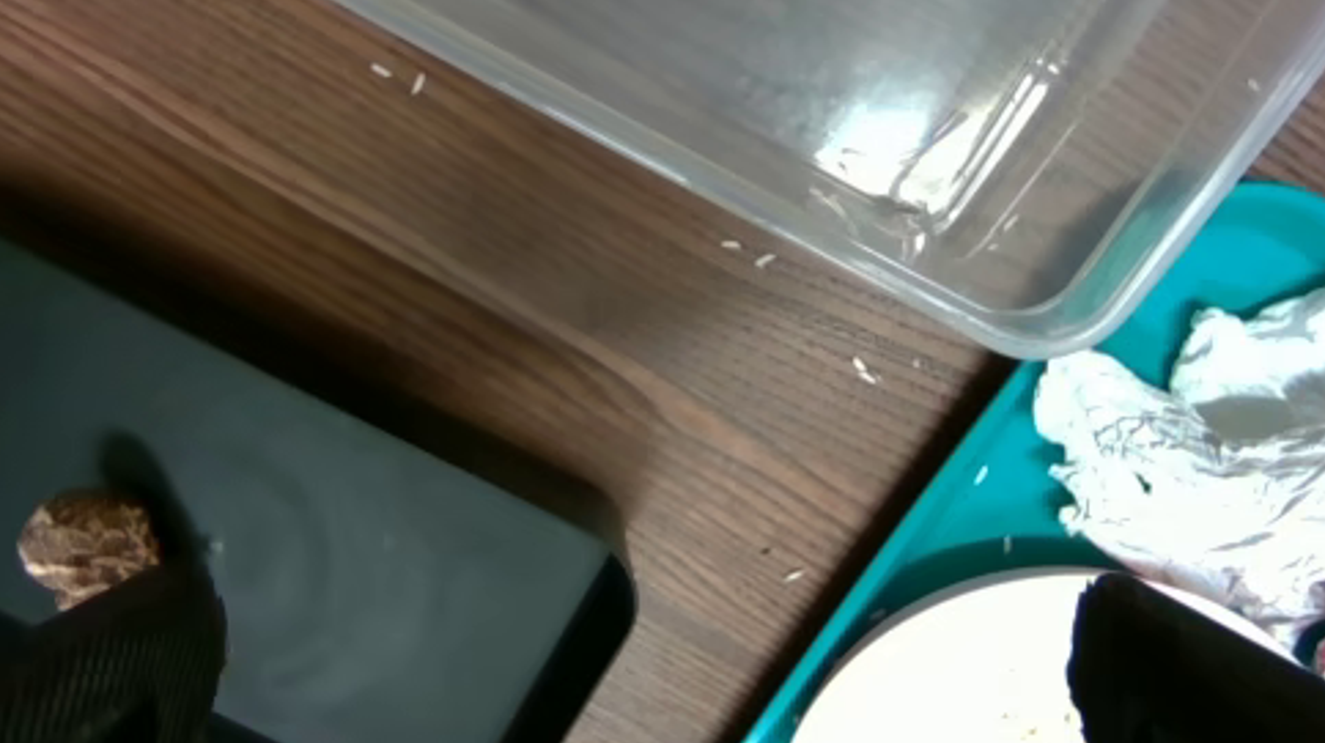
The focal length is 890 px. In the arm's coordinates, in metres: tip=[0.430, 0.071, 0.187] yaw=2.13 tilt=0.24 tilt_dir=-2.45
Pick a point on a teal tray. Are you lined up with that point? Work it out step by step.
Teal tray: at (1285, 239)
Where the gripper would land: (667, 269)
Gap right in the picture ≈ 0.185 m
Gap up in the picture ≈ 0.015 m
Picture right, in the arm's axes = (cos(yaw), sin(yaw)) = (cos(2.13), sin(2.13)) = (-0.531, 0.848)
Picture up, in the arm's axes = (-sin(yaw), cos(yaw)) = (-0.848, -0.531)
Move = gap right · picture right + gap up · picture up = 0.185 · (-0.531, 0.848) + 0.015 · (-0.848, -0.531) = (-0.111, 0.149) m
Target = tip + move = (0.430, 0.071) + (-0.111, 0.149) = (0.319, 0.220) m
Length of the move = √((-0.111)² + 0.149²) = 0.186 m
Lined up (within 0.02 m)? 0.186 ≥ 0.02, so no
